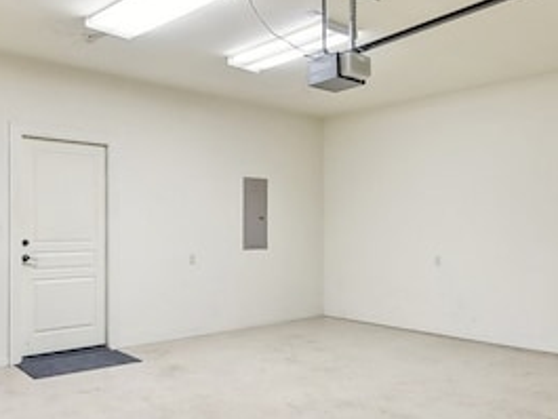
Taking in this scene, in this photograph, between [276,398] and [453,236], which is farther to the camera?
[453,236]

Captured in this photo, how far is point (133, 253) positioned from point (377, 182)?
10.2 ft

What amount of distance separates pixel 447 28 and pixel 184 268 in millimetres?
3844

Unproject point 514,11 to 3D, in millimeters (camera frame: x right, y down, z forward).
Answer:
(1683, -1391, 3854)

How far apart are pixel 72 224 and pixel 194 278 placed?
1515 millimetres

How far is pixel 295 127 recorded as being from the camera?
24.9 ft

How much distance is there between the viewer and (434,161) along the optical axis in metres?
6.38

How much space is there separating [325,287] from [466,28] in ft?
14.7

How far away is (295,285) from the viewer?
24.7ft

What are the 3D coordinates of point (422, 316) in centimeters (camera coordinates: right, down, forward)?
(175, 131, 649)

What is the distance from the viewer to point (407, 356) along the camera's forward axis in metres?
5.27

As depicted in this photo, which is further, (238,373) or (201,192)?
(201,192)

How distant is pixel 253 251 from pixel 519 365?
11.4ft

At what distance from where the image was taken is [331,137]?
777 cm

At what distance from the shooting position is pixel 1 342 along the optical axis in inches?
203

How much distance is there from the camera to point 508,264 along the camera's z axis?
558 cm

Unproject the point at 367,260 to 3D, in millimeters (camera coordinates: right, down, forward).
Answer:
(1199, 680, 7203)

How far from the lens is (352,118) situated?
294 inches

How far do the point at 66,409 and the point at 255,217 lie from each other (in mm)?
3671

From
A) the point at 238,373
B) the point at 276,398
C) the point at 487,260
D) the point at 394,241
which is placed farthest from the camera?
the point at 394,241

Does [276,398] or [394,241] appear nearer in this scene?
[276,398]

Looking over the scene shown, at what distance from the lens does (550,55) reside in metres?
4.78

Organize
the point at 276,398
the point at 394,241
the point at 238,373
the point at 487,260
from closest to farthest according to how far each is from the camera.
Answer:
the point at 276,398, the point at 238,373, the point at 487,260, the point at 394,241
